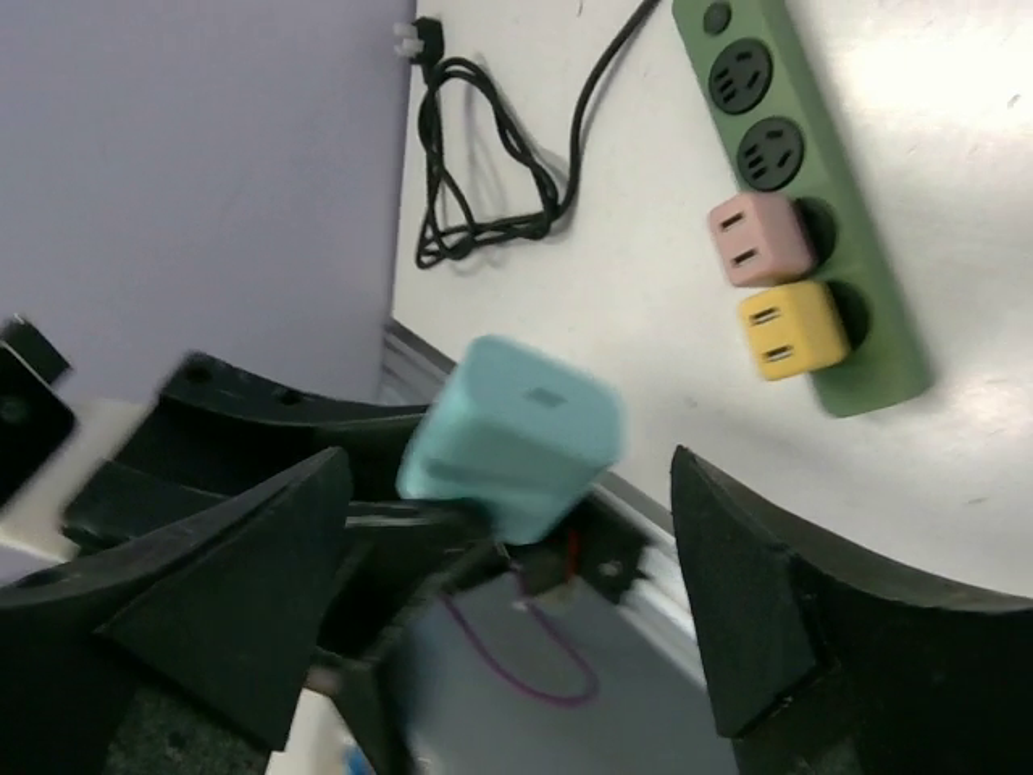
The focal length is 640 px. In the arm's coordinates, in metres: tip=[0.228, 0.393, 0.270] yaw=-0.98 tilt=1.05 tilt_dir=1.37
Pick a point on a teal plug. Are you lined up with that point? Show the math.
Teal plug: at (522, 428)
Going straight down, the gripper lands at: (526, 457)
Error right in the image ≈ 0.001 m
Error up in the image ≈ 0.007 m
Image right, in the arm's axes = (cos(yaw), sin(yaw)) = (cos(-0.98), sin(-0.98)) = (0.557, -0.830)
Image up, in the arm's axes = (-sin(yaw), cos(yaw)) = (0.830, 0.557)
Move = error right × image right + error up × image up = 0.001 × (0.557, -0.830) + 0.007 × (0.830, 0.557) = (0.006, 0.003) m
New position = tip + move = (0.228, 0.393) + (0.006, 0.003) = (0.234, 0.396) m
Distance to move = √(0.006² + 0.003²) = 0.007 m
Lined up (within 0.02 m)? 0.007 < 0.02, so yes
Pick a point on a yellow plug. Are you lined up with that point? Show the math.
Yellow plug: at (791, 322)
Going straight down, the gripper lands at: (526, 457)
Error right in the image ≈ -0.030 m, after correcting for the viewing angle (in raw pixels, the point is right of the landing spot)
Error up in the image ≈ 0.018 m
Image right, in the arm's axes = (cos(yaw), sin(yaw)) = (cos(-0.98), sin(-0.98)) = (0.557, -0.830)
Image up, in the arm's axes = (-sin(yaw), cos(yaw)) = (0.830, 0.557)
Move = error right × image right + error up × image up = -0.030 × (0.557, -0.830) + 0.018 × (0.830, 0.557) = (-0.002, 0.035) m
New position = tip + move = (0.228, 0.393) + (-0.002, 0.035) = (0.226, 0.428) m
Distance to move = √((-0.002)² + 0.035²) = 0.035 m
Lined up (within 0.02 m)? 0.035 ≥ 0.02, so no
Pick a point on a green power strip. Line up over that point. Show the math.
Green power strip: at (772, 121)
Going straight down, the gripper lands at: (526, 457)
Error right in the image ≈ -0.072 m, after correcting for the viewing angle (in raw pixels, the point is right of the landing spot)
Error up in the image ≈ 0.111 m
Image right, in the arm's axes = (cos(yaw), sin(yaw)) = (cos(-0.98), sin(-0.98)) = (0.557, -0.830)
Image up, in the arm's axes = (-sin(yaw), cos(yaw)) = (0.830, 0.557)
Move = error right × image right + error up × image up = -0.072 × (0.557, -0.830) + 0.111 × (0.830, 0.557) = (0.052, 0.122) m
New position = tip + move = (0.228, 0.393) + (0.052, 0.122) = (0.280, 0.515) m
Distance to move = √(0.052² + 0.122²) = 0.133 m
Already lined up (within 0.02 m)? 0.133 ≥ 0.02, so no
